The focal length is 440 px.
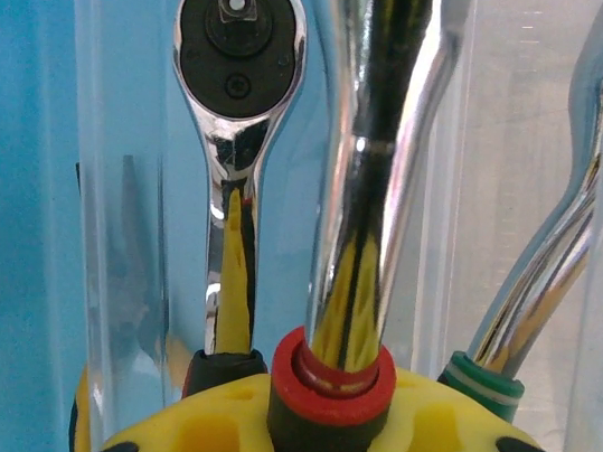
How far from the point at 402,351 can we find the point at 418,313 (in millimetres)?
18

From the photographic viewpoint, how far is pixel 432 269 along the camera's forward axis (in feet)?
0.572

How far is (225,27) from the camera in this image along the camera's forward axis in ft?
0.275

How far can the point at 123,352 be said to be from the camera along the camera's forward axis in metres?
0.198

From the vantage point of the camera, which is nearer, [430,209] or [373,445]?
[373,445]

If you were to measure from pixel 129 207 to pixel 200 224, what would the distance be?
0.107 ft

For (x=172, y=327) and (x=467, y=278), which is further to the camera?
(x=172, y=327)

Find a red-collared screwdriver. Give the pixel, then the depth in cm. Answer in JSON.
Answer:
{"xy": [374, 180], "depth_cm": 5.1}

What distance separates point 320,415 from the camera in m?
0.061

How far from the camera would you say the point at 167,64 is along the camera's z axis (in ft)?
0.586

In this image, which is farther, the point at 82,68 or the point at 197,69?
the point at 82,68

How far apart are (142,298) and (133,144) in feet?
0.217

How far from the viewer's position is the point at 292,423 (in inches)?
2.50

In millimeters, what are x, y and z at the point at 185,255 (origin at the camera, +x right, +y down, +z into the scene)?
(-49, 13, 188)

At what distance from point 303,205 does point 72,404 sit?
0.146 metres

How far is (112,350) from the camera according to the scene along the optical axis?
0.654 ft

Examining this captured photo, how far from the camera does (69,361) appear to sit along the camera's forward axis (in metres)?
0.203

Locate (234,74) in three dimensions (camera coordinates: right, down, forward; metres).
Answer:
(-0.013, -0.030, 0.086)
